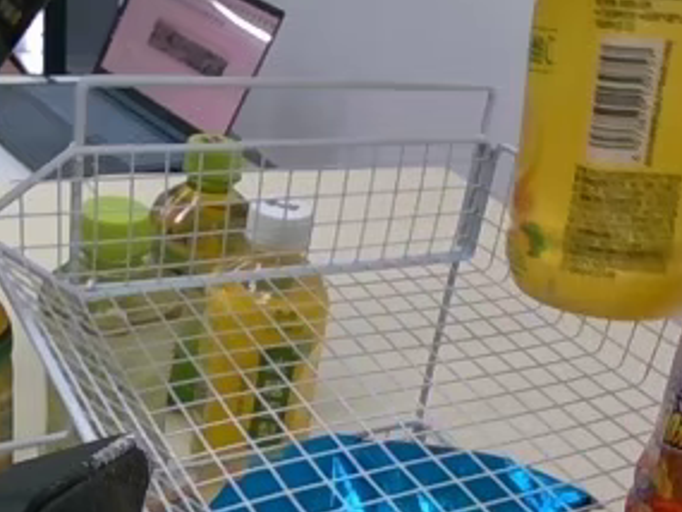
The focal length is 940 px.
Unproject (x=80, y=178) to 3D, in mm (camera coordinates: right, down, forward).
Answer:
(-87, -25, 325)

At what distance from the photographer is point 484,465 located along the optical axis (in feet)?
1.040

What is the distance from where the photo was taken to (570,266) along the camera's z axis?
0.255 metres

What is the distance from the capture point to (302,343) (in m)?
0.417

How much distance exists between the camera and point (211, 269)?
37.5 cm

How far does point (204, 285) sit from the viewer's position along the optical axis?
372mm

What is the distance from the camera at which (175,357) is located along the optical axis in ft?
1.254

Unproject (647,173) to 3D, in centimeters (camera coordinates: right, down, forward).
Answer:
(8.0, -2.1, 24.3)

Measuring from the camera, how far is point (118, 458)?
0.089m

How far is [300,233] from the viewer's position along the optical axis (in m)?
0.419

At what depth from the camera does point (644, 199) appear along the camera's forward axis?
0.802ft
